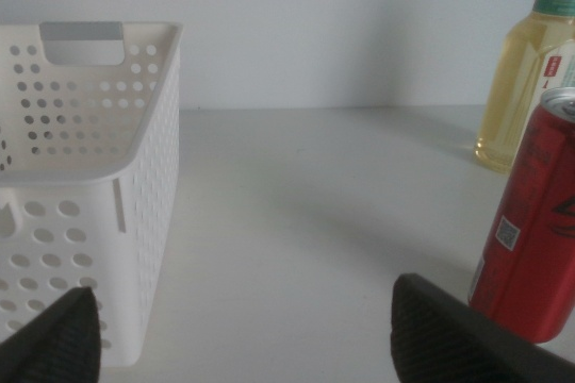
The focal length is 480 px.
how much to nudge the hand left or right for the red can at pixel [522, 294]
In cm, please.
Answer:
Right: 15.8 cm.
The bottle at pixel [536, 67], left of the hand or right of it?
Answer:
Right.
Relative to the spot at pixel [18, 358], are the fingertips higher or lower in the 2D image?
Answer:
Higher.
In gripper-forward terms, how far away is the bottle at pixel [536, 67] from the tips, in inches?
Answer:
Approx. 13.1 in.
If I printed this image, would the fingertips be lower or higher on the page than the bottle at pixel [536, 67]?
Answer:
Lower.
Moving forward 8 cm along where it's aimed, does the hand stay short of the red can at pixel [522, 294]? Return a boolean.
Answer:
True
